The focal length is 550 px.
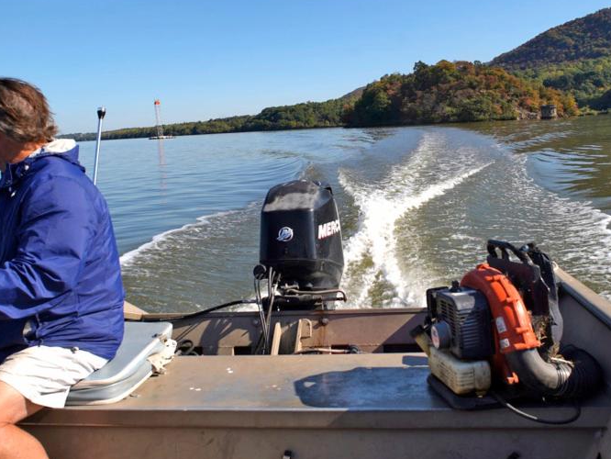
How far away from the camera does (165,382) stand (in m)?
2.33

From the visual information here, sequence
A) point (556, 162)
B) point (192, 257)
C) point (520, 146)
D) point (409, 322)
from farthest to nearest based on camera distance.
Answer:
point (520, 146) > point (556, 162) > point (192, 257) > point (409, 322)

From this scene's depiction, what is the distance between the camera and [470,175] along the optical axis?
13535 mm

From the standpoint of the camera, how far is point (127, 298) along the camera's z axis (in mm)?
6309

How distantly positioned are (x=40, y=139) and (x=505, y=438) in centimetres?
203

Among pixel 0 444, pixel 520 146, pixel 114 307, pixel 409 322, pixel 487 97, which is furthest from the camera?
pixel 487 97

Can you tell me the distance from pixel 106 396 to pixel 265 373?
644 millimetres

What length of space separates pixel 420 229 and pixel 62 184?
7.20 meters

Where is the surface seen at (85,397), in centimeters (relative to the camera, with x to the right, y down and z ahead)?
(-83, 63, 209)

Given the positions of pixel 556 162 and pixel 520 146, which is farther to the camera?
pixel 520 146

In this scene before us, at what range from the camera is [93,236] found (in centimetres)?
201

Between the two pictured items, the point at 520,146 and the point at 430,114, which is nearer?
the point at 520,146

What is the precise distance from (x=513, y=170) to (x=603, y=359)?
13221 mm

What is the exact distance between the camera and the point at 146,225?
10.6 metres

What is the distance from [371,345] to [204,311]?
3.55 feet

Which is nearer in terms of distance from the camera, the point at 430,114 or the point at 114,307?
the point at 114,307

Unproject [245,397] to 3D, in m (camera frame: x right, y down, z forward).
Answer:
(-0.23, 0.64, 2.14)

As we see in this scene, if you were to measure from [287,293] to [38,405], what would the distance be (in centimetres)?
207

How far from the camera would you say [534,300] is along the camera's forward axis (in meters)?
2.05

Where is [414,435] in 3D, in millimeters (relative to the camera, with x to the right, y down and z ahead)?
(381, 723, 2005)

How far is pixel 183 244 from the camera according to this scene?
854 centimetres

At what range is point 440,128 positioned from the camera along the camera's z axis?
119ft

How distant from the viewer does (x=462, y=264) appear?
6.74 m
